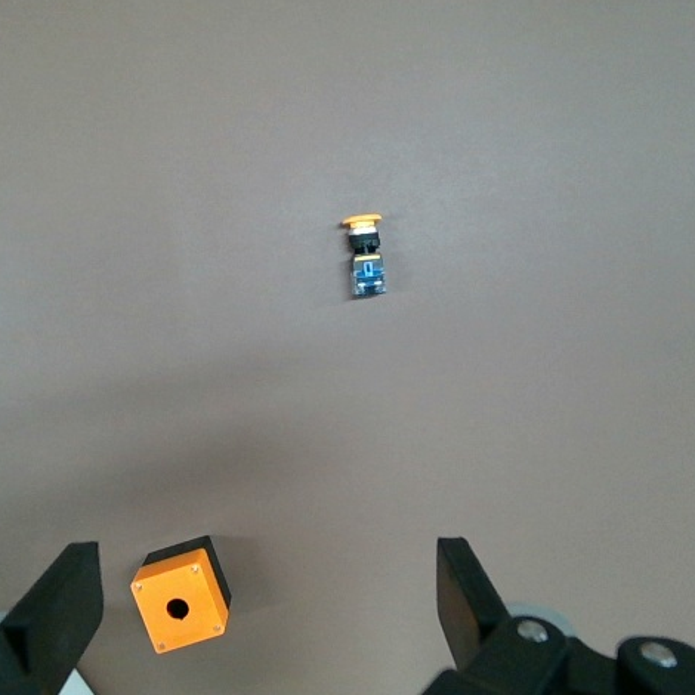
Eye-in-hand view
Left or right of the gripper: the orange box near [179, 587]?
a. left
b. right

a. left

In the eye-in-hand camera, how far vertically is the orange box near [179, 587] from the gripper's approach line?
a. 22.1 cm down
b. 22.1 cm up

a. 22.1 cm down

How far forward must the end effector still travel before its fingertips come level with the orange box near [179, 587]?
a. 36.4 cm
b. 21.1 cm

a. 36.4 cm

